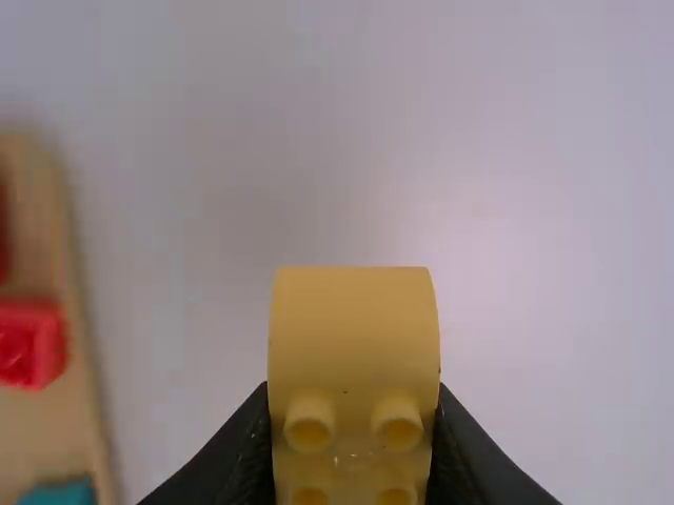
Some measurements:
### At what distance from the camera does the point at (60, 426) appear? Give it in cm.
19.9 centimetres.

### Guess how far the red block @ (42, 341) is from the lens. Give it in cm.
16.9 centimetres.

### If I drew a straight line from the point at (296, 284) to the point at (294, 374), how long would it be? Give it in cm.
1.7 centimetres.

